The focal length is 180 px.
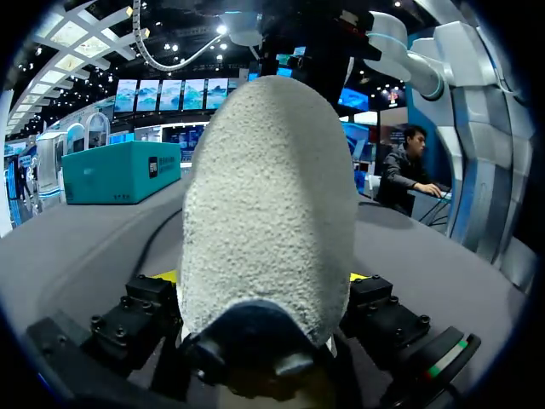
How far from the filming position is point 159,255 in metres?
0.168

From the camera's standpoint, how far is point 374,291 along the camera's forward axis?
0.061 m

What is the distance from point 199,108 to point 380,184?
16.103ft

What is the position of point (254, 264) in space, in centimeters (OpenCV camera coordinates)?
(-0.4, 1.7, 4.8)

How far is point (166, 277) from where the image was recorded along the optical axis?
77 millimetres

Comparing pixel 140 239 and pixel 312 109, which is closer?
pixel 312 109

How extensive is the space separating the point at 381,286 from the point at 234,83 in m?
5.653

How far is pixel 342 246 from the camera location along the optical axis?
0.053m

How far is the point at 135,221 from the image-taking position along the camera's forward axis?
0.241 meters

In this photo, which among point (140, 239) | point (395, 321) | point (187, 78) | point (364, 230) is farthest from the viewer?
point (187, 78)

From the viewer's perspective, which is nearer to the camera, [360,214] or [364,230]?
[364,230]

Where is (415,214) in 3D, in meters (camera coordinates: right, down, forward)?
(0.975, 0.067, 0.880)

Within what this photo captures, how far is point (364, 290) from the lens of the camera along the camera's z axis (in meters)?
0.063

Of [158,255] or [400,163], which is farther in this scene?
[400,163]

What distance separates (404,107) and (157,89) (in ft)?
21.563

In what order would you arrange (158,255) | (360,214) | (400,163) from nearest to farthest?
1. (158,255)
2. (360,214)
3. (400,163)

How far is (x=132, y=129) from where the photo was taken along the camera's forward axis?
4028 millimetres

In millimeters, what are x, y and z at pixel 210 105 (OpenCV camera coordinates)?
(-1597, -2809, 4413)

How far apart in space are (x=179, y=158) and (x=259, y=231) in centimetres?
68.5

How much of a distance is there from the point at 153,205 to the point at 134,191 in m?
0.059

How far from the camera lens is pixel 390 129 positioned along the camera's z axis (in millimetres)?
3383

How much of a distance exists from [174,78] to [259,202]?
589.0 centimetres

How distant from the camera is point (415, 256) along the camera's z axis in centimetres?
17.0
